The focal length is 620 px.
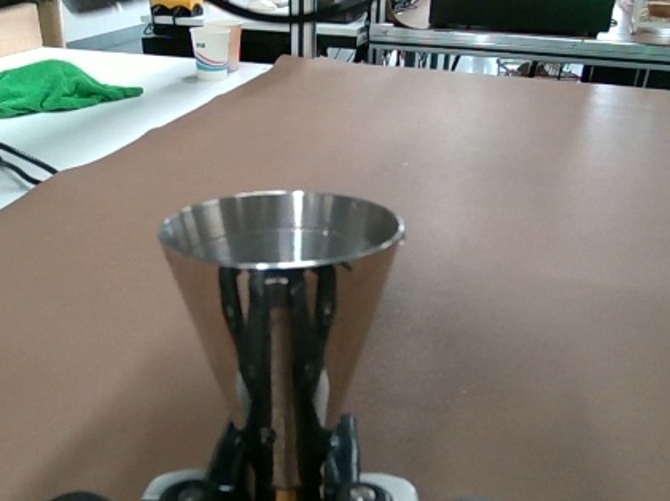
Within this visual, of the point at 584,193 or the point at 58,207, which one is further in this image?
the point at 584,193

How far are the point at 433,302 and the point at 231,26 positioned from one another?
2.737ft

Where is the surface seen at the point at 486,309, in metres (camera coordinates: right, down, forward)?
(0.104, 0.040, 0.425)

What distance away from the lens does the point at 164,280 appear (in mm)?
446

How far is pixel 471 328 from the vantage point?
0.40 metres

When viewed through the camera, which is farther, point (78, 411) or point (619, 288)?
point (619, 288)

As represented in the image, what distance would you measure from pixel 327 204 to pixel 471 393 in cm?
23.2

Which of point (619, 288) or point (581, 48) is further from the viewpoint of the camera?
point (581, 48)

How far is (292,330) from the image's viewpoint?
11.1cm

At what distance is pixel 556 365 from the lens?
371 mm

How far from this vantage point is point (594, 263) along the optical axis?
490mm

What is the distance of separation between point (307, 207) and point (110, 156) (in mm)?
594

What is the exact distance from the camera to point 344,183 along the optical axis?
62.9cm

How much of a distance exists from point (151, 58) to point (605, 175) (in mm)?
945

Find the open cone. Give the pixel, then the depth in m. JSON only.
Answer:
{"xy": [280, 266], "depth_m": 0.105}

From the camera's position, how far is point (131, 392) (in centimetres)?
33.9

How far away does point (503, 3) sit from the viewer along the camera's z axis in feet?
5.46

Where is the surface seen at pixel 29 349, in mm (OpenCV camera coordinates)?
(-184, 59, 369)
